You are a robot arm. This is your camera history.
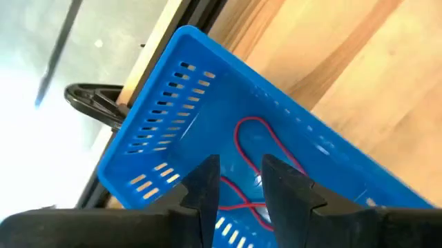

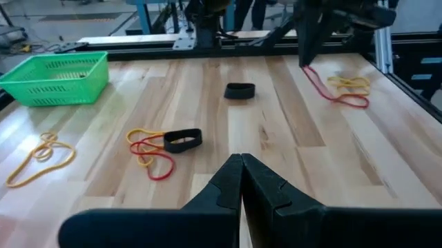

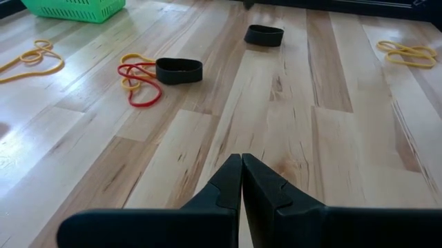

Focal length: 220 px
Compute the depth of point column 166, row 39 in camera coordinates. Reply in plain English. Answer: Seen from the camera, point column 166, row 39 lies at a depth of 33.6 cm.
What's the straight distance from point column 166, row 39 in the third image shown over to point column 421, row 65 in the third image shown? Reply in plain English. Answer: The actual distance between point column 166, row 39 in the third image shown and point column 421, row 65 in the third image shown is close to 36.0 cm.
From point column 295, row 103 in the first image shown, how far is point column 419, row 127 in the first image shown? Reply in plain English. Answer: The estimated distance from point column 419, row 127 in the first image shown to point column 295, row 103 in the first image shown is 8.9 cm.
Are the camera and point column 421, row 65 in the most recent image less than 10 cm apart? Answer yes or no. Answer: no
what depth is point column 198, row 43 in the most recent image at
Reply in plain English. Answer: The camera is separated from point column 198, row 43 in the most recent image by 32.9 cm.
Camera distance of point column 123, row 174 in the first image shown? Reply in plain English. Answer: The distance between the camera and point column 123, row 174 in the first image shown comes out to 15.2 cm.
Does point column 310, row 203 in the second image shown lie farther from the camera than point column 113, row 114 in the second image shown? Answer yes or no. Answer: no
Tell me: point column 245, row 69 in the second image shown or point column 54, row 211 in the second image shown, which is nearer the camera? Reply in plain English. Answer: Comparing point column 245, row 69 in the second image shown and point column 54, row 211 in the second image shown, the smaller distance from the camera belongs to point column 54, row 211 in the second image shown.
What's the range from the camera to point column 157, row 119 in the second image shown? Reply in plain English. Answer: Along the camera's viewing axis, point column 157, row 119 in the second image shown is 36.3 cm out.
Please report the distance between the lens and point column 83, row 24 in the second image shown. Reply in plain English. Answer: Point column 83, row 24 in the second image shown has a depth from the camera of 371.6 cm.
